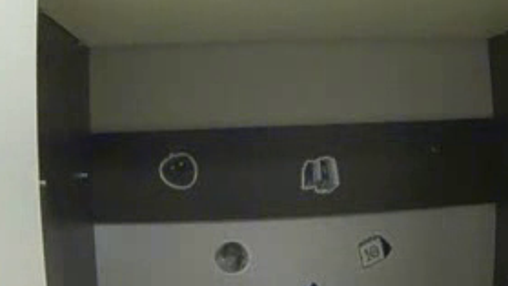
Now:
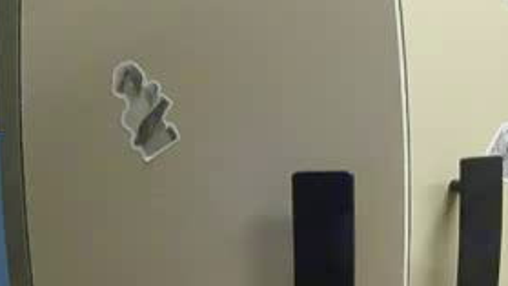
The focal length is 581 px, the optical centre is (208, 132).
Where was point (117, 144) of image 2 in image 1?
moved
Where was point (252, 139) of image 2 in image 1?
moved
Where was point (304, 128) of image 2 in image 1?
moved
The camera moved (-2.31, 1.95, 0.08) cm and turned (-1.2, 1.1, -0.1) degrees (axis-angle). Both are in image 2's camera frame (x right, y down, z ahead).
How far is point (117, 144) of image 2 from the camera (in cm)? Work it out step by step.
In image 1: it moved, so can't triangulate
Estimated depth ≈ 37.0 cm
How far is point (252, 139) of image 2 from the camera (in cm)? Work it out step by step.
In image 1: it moved, so can't triangulate
Estimated depth ≈ 32.7 cm
